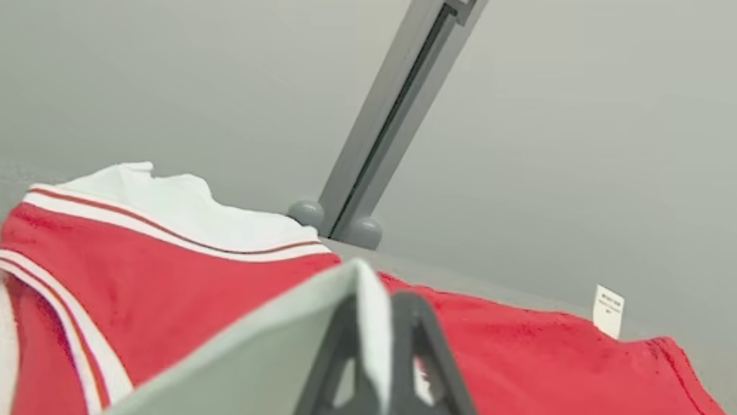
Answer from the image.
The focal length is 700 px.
**Question:** how far away is pixel (64, 332) from the camera in this shot
Answer in m. Reply in plain English.
**Answer:** Its depth is about 0.276m.

**Question:** What distance separates pixel (54, 14) from the camera in m? Reply in plain English.
**Answer:** Approximately 0.632m.

**Question:** how far away is pixel (432, 74) from the camera in this shot
Answer in m. Reply in plain English.
**Answer:** That's 0.720m.

**Question:** Would pixel (292, 54) be more than 0.3m from the camera in this shot? Yes or no?
**Answer:** Yes.

**Question:** Distance from camera to pixel (653, 305): does it exceed 1.5m? Yes or no?
**Answer:** No.

**Question:** Looking at this photo, is pixel (77, 207) or pixel (187, 210) farther from where the picture was taken? Reply in plain English.
**Answer:** Looks like pixel (187, 210).

**Question:** What's the straight distance from pixel (432, 74) over to pixel (292, 54) in m? Reply in plain English.
**Answer:** Looks like 0.142m.

**Question:** Quick check: how far is pixel (77, 207) from pixel (653, 305) in m? Reply in plain English.
**Answer:** Approximately 0.796m.

